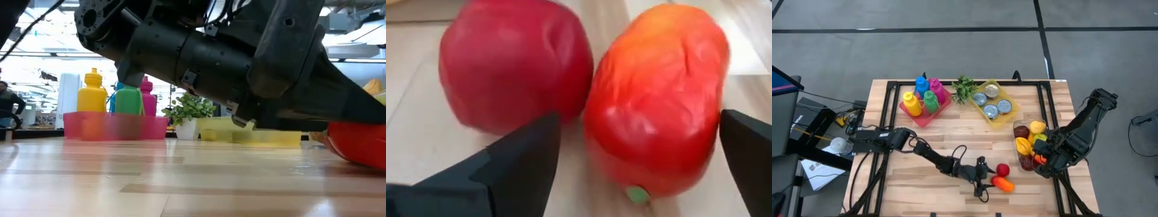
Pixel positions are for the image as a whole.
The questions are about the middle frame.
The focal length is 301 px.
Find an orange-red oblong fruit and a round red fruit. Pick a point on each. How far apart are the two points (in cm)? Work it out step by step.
Orange-red oblong fruit: at (657, 102), depth ≈ 10.3 cm
Round red fruit: at (515, 60), depth ≈ 11.3 cm
Gap across the image ≈ 5.5 cm
Depth gap = 11.3 − 10.3 = 1.0 cm
Distance = √(gap across the image² + depth gap²) = √(5.5² + 1.0²) = 5.6 cm
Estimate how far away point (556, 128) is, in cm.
9.5
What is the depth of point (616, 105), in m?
0.10
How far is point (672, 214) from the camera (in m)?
0.13
